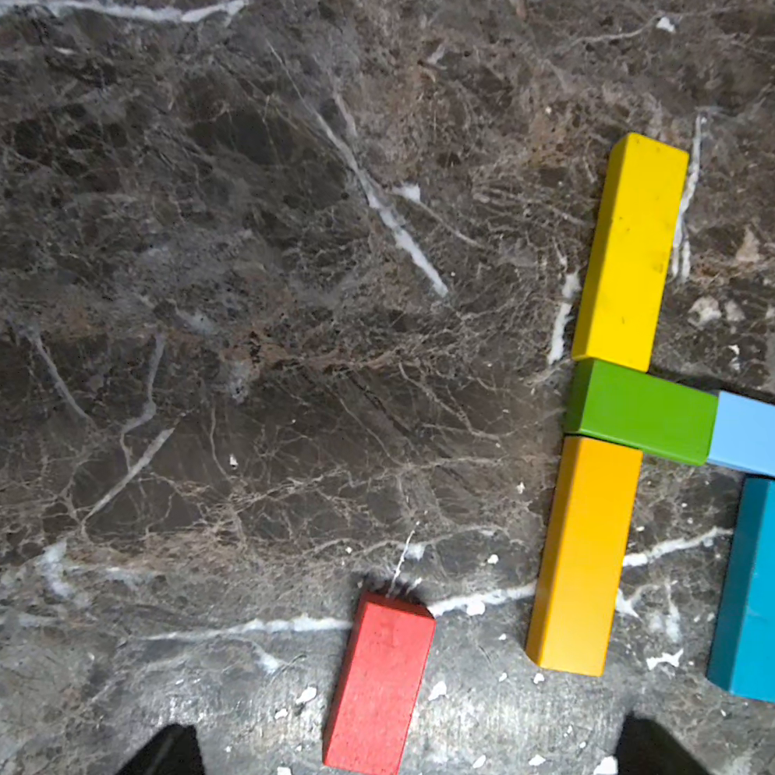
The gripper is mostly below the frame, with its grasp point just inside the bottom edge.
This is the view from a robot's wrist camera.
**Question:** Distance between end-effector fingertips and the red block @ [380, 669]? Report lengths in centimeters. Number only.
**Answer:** 11.3

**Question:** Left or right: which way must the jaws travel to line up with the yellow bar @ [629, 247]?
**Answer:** right

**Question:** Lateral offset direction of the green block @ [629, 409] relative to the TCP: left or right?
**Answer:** right

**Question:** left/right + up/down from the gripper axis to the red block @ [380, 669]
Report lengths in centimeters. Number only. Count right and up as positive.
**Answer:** [-0.8, -7.6]

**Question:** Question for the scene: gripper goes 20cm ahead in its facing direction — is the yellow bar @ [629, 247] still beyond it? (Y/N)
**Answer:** N

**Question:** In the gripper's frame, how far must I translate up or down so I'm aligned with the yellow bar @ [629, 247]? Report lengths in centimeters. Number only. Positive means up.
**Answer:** 5.8

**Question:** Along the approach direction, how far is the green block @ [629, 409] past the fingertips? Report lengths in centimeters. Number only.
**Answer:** 14.0

